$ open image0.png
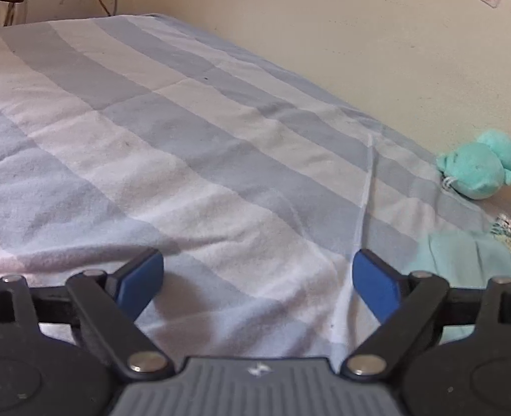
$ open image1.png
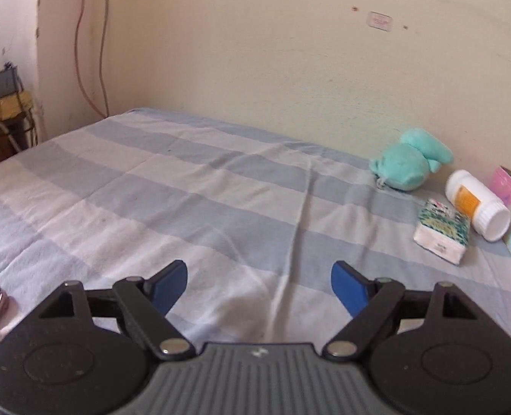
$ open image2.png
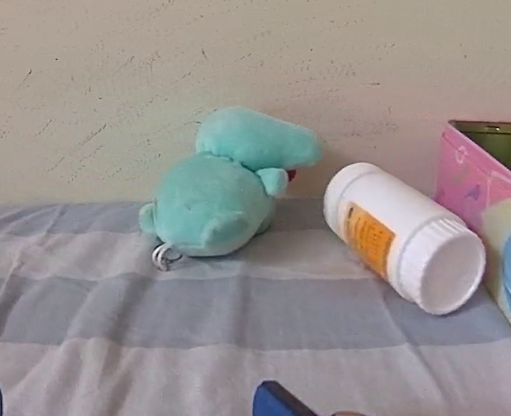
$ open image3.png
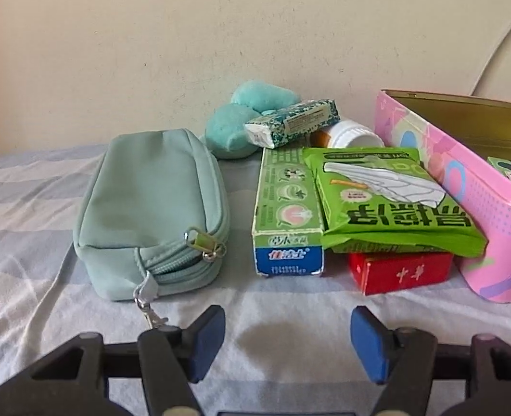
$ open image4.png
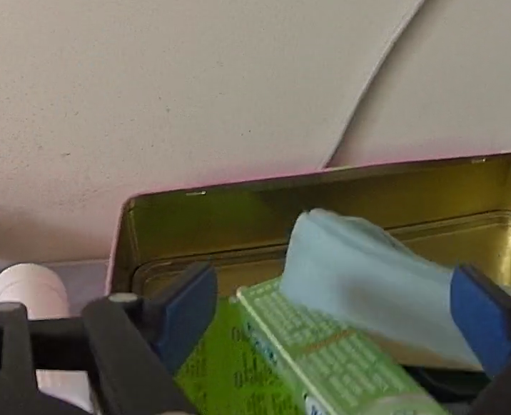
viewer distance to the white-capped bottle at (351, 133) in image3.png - 30.1 cm
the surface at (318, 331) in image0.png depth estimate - 16.7 cm
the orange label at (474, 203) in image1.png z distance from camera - 26.2 cm
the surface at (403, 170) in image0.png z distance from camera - 34.6 cm
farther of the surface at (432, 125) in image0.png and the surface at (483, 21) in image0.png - the surface at (432, 125) in image0.png
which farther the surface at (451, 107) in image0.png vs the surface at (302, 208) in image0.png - the surface at (451, 107) in image0.png
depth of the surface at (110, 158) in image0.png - 21.0 cm
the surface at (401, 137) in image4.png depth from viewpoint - 38.7 cm
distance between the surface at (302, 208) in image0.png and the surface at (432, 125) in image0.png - 29.6 cm
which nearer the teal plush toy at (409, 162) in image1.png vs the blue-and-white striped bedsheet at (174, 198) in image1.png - the blue-and-white striped bedsheet
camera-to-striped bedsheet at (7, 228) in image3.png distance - 28.1 cm
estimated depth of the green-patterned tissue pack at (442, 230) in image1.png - 21.8 cm
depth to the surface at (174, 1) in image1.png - 38.7 cm
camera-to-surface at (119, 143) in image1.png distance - 35.1 cm
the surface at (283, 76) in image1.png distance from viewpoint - 40.8 cm
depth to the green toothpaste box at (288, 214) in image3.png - 21.0 cm
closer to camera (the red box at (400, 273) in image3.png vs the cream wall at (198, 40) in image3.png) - the red box
